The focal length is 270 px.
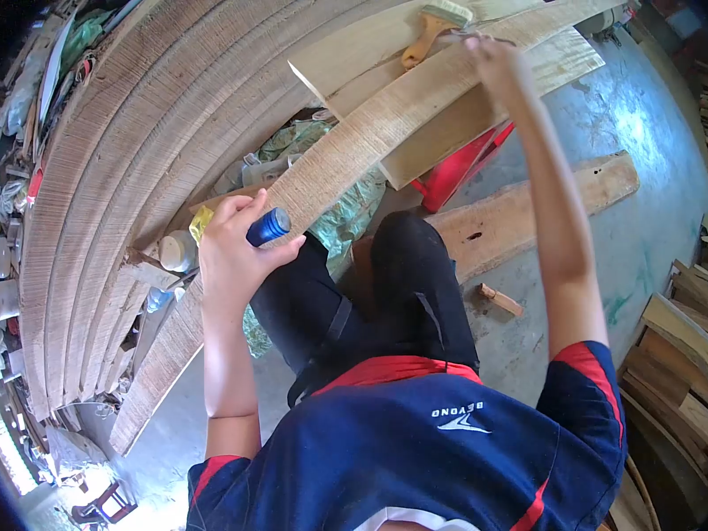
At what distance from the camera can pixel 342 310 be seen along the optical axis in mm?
526

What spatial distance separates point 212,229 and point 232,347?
0.439 ft

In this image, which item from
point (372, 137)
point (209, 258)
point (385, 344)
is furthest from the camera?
point (385, 344)

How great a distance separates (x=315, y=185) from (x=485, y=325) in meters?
0.722

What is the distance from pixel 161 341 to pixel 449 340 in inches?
19.65

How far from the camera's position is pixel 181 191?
0.655m

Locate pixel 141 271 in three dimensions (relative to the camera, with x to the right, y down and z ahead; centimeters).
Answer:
(-67.0, 1.3, 66.3)

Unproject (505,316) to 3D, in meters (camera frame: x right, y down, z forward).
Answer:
(0.489, 0.164, 0.769)

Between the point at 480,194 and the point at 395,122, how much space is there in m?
0.627

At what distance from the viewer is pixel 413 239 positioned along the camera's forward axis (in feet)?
1.943

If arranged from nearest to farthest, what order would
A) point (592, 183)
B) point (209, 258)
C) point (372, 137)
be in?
point (209, 258)
point (372, 137)
point (592, 183)

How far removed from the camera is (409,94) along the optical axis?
0.285m

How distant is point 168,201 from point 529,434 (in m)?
0.885

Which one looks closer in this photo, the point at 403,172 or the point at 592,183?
the point at 403,172

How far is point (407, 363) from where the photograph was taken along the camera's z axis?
42.8 centimetres

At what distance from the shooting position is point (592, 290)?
0.215m

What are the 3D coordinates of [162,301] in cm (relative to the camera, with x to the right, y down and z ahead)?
(-74.0, 13.2, 85.1)

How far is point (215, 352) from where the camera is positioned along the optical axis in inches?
10.97

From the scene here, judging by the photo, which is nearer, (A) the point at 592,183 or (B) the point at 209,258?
(B) the point at 209,258

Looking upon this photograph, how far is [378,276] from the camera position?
24.89 inches

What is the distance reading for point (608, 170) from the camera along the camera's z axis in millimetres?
666

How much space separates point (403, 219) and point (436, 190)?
11.3cm
